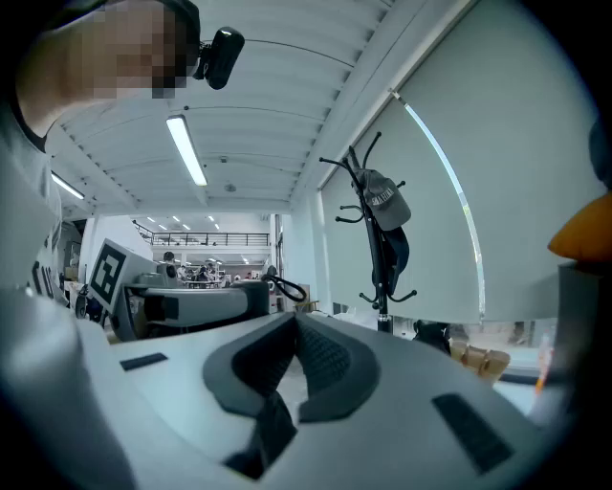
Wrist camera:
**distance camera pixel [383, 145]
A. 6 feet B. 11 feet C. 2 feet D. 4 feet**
D

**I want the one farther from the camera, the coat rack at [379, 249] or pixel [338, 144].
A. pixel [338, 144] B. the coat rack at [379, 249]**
A

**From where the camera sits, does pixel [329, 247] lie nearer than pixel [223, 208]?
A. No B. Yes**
B

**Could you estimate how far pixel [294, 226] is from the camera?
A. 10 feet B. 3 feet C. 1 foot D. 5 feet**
A

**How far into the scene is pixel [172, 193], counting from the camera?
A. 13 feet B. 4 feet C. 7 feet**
C

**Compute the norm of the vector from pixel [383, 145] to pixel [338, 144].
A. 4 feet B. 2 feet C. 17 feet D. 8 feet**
B

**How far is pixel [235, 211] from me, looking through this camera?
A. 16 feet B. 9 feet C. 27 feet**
B

